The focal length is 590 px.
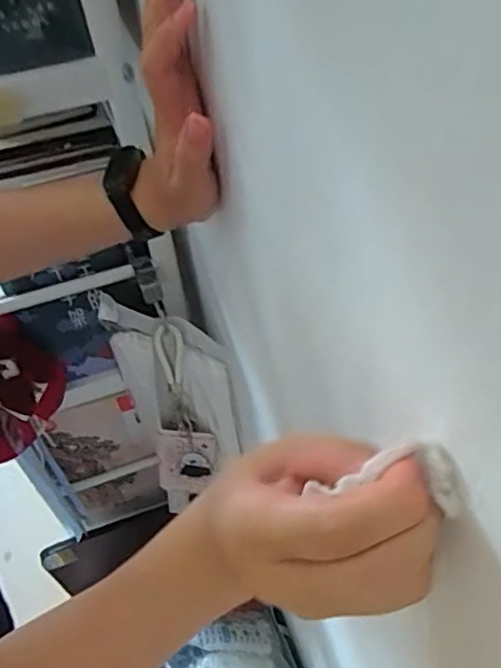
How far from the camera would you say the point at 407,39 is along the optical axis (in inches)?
15.38

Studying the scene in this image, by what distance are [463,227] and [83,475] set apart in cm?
61.0

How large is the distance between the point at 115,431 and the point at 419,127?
1.774 ft

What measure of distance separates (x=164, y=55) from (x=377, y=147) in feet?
0.65

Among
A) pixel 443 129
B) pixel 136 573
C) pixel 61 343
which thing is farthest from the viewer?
pixel 61 343

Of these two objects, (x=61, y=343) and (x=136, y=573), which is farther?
(x=61, y=343)

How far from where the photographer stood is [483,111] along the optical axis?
0.41 metres

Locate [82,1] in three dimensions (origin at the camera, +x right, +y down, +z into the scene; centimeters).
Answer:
(-11.7, -23.0, 48.3)

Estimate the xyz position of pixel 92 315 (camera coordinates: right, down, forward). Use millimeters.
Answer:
(-167, -11, 666)

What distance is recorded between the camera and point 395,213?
0.52 meters

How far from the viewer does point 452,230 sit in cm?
50.3

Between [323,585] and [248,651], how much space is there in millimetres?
711

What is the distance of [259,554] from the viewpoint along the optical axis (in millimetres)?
183

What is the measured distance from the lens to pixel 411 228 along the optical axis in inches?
20.49

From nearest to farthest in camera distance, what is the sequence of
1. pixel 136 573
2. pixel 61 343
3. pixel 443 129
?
pixel 136 573
pixel 443 129
pixel 61 343

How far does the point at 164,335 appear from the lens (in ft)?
2.08

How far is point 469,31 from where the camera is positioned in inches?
14.16

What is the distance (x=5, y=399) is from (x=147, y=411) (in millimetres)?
188

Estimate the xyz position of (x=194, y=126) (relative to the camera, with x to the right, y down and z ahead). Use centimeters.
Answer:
(-2.7, -10.2, 33.1)

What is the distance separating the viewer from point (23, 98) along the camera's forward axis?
1.666 feet

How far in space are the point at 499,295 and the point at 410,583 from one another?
0.40 metres

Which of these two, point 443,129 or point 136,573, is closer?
point 136,573
